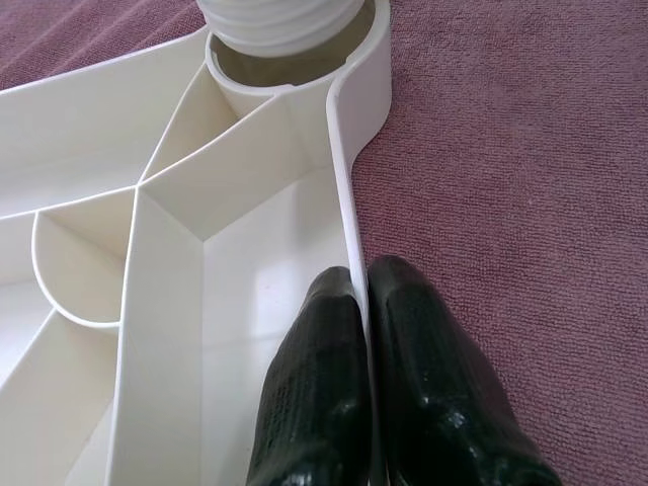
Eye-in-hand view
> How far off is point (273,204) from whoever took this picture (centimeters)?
Maybe 14.7 cm.
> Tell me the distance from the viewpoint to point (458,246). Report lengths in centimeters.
I'd estimate 11.8 cm.
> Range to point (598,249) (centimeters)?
10.9 cm or so.
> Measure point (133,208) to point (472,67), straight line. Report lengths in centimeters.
My estimate is 12.5 cm.
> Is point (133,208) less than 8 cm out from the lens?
No.
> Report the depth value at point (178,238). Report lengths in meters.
About 0.137 m from the camera.
